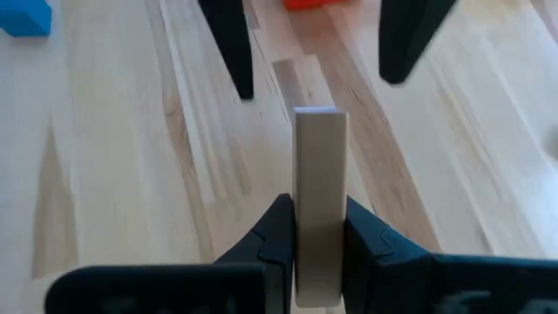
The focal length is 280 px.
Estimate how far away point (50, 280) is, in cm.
19.7
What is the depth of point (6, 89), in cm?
23.5
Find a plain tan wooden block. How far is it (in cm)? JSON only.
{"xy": [320, 139], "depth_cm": 7.9}
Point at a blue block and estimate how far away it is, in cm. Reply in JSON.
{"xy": [26, 14], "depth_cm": 23.2}
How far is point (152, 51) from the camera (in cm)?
26.0
